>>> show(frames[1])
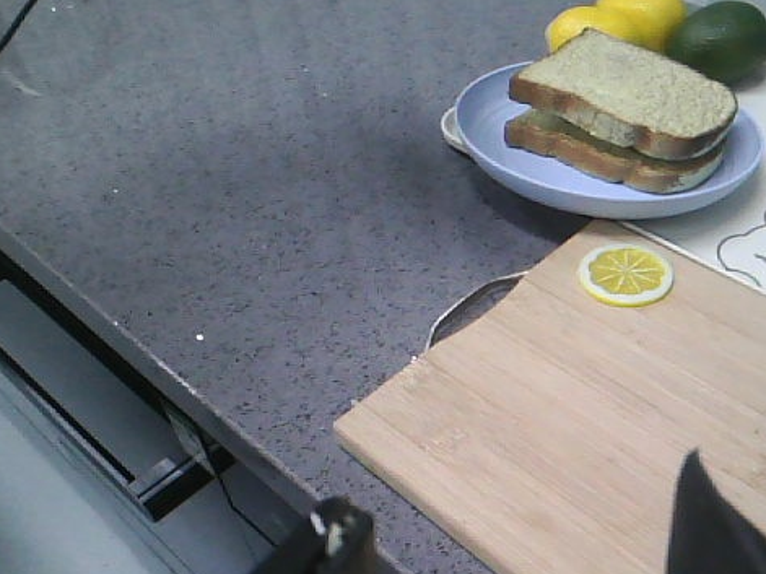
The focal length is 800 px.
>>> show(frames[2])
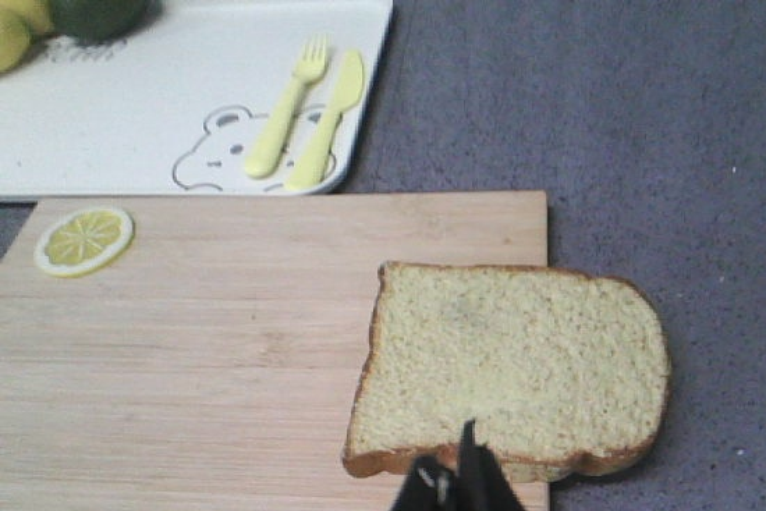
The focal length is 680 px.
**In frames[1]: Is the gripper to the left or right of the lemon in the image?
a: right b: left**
b

